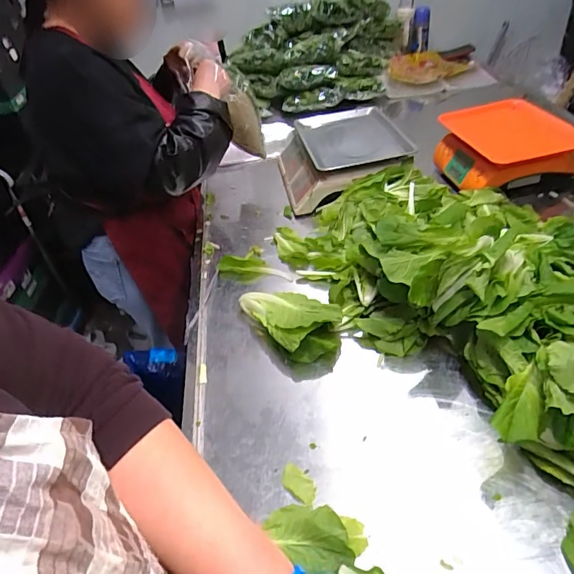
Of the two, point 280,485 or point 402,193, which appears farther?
point 402,193

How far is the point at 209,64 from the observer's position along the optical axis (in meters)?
0.932

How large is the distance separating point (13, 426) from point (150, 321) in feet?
3.375

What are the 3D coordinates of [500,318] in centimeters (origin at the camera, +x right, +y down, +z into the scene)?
(30.4, 4.5, 64.6)

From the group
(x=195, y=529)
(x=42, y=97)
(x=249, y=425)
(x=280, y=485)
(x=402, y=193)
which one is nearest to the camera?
(x=195, y=529)

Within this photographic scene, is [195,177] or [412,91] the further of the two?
[412,91]

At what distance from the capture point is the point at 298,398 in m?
0.709

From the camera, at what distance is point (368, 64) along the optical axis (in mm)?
1615

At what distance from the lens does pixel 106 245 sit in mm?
1039

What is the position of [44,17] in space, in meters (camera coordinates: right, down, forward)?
(-0.465, -0.517, 0.868)

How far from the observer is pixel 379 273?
80.4 cm

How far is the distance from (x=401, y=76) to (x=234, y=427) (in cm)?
162.0

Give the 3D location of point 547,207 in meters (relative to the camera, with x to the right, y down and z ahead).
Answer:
(0.624, -0.189, 1.085)

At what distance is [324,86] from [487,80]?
640 millimetres

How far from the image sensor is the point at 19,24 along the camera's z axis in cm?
154.2

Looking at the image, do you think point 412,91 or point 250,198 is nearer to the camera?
point 250,198

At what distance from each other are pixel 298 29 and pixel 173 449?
1.747 m

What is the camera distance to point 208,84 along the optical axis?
94.9cm

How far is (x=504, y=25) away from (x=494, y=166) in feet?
4.086

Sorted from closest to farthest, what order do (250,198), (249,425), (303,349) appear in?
(249,425) < (303,349) < (250,198)

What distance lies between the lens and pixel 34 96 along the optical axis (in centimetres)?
87.2

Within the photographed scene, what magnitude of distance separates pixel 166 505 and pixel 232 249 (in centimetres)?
79.6

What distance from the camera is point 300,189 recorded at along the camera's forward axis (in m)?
1.163
